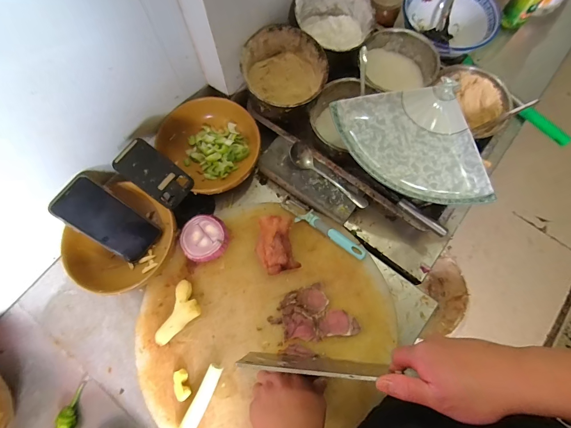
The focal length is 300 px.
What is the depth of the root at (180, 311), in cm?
50.0
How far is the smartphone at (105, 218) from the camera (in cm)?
51.2
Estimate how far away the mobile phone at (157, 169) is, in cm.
50.3
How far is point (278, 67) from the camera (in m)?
0.52
